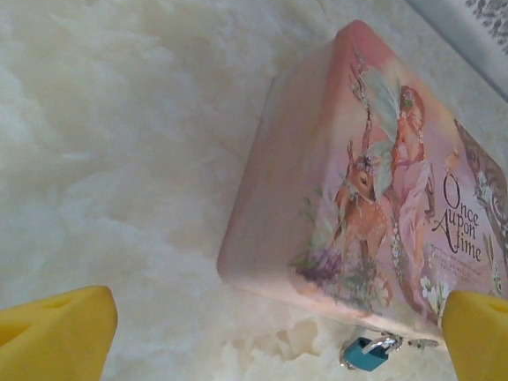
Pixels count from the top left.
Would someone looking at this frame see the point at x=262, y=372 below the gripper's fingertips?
yes
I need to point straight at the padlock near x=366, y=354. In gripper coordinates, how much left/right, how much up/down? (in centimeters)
right by 6.4 and down by 15.2
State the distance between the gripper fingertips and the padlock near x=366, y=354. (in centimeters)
19.3
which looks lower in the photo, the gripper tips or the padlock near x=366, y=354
the padlock near x=366, y=354
